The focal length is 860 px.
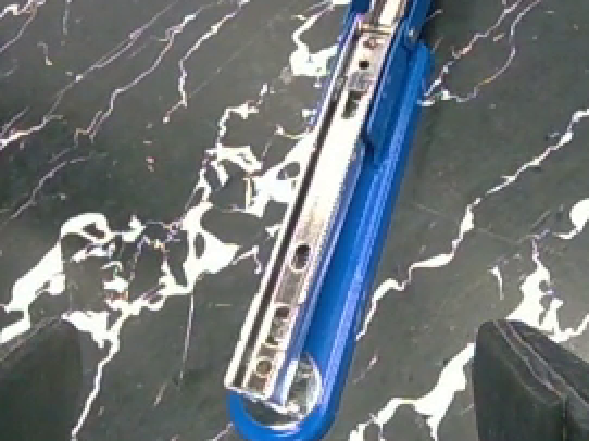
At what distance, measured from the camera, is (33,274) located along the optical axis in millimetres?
336

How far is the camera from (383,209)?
0.296 m

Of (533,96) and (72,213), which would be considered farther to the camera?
(72,213)

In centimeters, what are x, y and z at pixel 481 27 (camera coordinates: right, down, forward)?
(6.9, -7.1, 31.4)

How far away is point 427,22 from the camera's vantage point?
321 millimetres

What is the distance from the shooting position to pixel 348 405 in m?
0.283

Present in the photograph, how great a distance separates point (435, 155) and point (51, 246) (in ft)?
0.502

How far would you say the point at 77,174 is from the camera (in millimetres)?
345

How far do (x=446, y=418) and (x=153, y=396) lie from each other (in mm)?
104

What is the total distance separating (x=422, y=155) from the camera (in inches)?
11.99

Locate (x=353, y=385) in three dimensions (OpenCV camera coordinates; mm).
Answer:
(20, 55, 285)

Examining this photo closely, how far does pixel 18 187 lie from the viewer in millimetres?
351

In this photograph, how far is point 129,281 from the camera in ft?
1.058

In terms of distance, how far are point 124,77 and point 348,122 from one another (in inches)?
4.42

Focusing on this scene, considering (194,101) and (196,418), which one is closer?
(196,418)

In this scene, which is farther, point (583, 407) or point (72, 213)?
point (72, 213)

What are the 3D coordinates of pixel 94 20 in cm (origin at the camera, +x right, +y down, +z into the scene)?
(-8.5, -8.5, 36.8)

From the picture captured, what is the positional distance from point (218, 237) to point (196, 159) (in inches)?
1.34

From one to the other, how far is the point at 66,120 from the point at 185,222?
0.244ft

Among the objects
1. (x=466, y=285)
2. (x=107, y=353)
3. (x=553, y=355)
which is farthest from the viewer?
(x=107, y=353)

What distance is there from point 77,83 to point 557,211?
20.1 centimetres

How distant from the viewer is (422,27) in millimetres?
321

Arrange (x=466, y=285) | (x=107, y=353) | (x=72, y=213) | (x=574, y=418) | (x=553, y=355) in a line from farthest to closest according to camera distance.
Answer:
(x=72, y=213)
(x=107, y=353)
(x=466, y=285)
(x=553, y=355)
(x=574, y=418)
